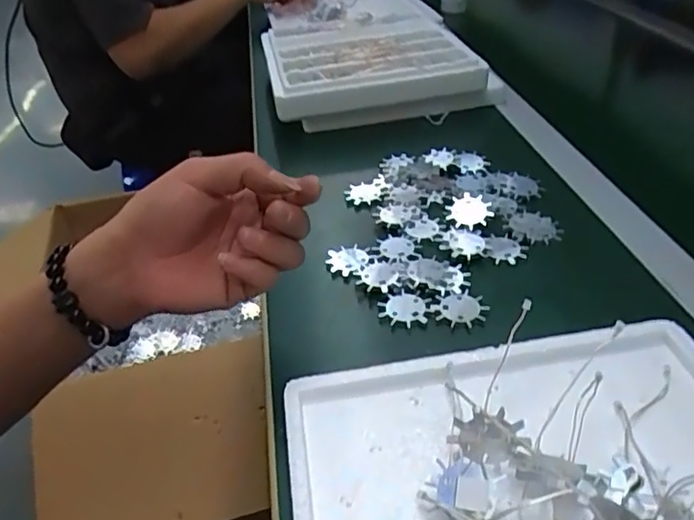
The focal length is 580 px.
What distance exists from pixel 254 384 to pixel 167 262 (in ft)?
1.285

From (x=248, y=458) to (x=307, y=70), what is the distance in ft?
1.519

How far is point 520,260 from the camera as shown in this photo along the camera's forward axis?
47.3 cm

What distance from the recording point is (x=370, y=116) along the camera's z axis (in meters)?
0.698

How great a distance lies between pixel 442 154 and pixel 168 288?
35.2 cm

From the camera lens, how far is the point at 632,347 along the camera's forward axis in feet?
1.203

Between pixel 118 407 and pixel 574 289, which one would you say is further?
pixel 118 407

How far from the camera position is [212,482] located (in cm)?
65.4

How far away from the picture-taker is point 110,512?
63.2 centimetres

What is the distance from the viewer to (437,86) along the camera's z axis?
68.6 cm

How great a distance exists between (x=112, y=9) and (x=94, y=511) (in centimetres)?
74.2

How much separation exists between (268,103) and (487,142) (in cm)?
30.2

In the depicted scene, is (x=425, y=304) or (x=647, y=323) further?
(x=425, y=304)

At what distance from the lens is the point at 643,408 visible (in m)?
0.335

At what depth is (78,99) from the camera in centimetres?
121.0

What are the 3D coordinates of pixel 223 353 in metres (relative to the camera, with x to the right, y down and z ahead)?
(-0.154, 0.118, 0.731)

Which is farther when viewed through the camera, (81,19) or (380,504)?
(81,19)

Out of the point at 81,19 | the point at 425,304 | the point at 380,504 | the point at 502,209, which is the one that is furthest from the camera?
the point at 81,19

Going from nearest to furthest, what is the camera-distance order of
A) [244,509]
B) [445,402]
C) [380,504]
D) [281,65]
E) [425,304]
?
[380,504]
[445,402]
[425,304]
[244,509]
[281,65]

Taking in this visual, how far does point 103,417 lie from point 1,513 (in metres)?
0.584

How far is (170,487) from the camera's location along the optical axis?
0.650 metres

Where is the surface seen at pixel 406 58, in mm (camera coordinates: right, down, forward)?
(73, -245, 710)

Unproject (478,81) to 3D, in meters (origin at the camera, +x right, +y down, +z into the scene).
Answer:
(0.155, -0.210, 0.687)
